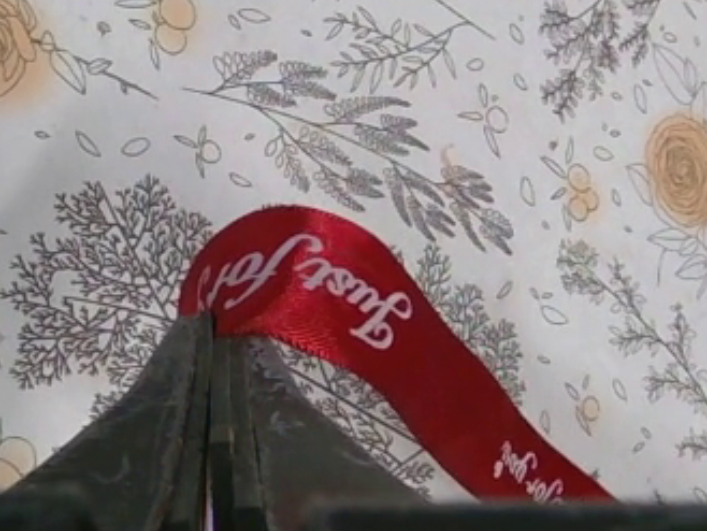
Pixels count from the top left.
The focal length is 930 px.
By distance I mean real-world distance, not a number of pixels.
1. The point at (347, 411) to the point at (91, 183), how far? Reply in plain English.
~0.091 m
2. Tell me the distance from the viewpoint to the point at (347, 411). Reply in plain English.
I'd say 0.250 m.
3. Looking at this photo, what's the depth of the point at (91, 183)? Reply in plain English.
0.213 m from the camera.
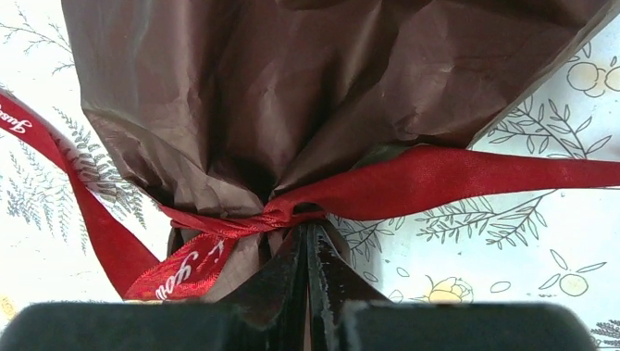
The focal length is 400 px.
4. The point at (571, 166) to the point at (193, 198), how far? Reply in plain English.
~0.131 m
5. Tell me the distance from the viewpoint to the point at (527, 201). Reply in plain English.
I'd say 0.149 m.
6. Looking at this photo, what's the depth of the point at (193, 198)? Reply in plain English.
0.156 m from the camera.
